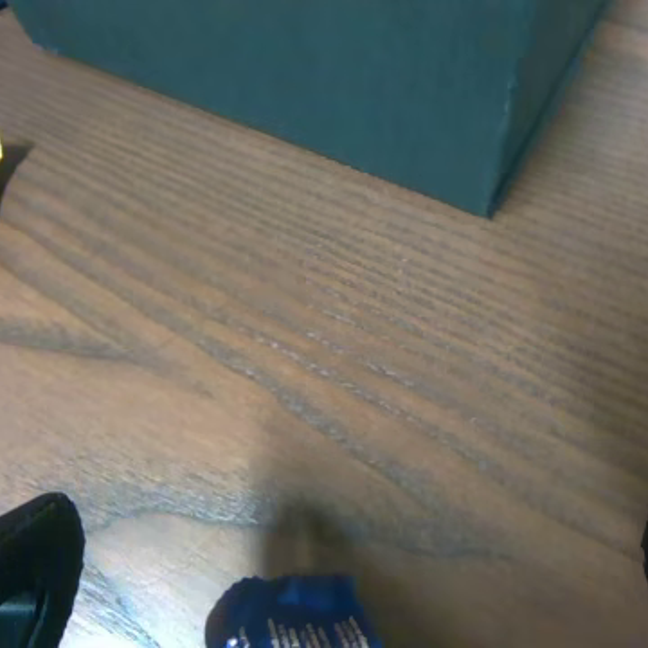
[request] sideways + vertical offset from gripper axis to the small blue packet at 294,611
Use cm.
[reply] 1.3cm to the left, 3.2cm down
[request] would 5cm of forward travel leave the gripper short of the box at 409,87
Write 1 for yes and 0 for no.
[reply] 1
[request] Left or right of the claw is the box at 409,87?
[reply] Right
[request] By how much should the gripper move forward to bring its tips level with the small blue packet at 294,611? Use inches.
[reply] ~0.5in
